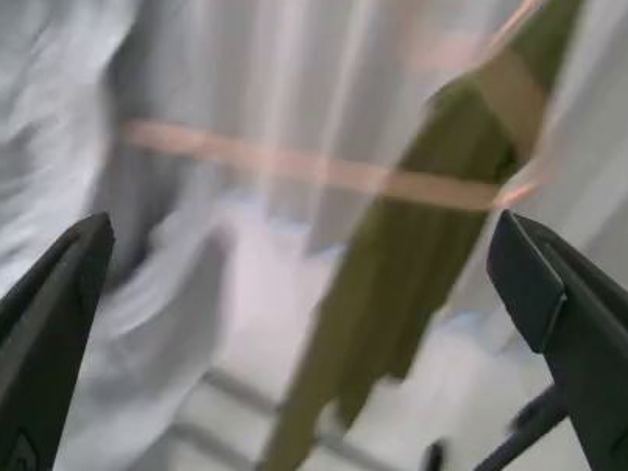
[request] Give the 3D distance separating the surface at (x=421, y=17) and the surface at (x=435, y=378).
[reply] 0.880 m.
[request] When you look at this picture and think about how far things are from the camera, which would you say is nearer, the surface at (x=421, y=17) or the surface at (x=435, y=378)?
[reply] The surface at (x=421, y=17).
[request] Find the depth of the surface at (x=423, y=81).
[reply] 1.154 m.
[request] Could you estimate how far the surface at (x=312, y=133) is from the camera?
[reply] 1.375 m.
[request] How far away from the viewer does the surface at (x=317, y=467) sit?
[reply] 1.108 m.
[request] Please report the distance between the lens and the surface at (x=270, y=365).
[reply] 1.269 m.
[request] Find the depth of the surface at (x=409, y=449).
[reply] 1.181 m.
